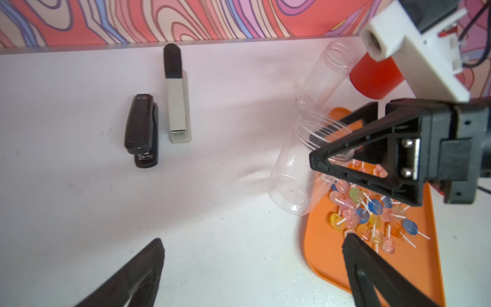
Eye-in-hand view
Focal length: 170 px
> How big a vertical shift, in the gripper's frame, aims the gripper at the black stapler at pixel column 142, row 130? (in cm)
0.8 centimetres up
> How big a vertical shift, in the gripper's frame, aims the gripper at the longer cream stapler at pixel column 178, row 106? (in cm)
2.8 centimetres up
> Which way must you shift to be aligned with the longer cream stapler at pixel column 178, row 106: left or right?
left
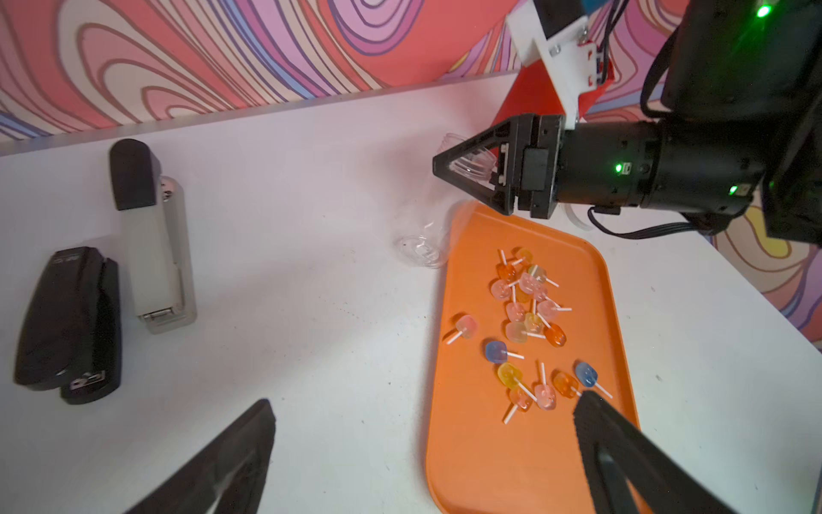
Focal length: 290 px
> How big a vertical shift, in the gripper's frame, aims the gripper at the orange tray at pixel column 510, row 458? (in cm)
18.1 centimetres down
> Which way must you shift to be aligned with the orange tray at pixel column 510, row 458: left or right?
right
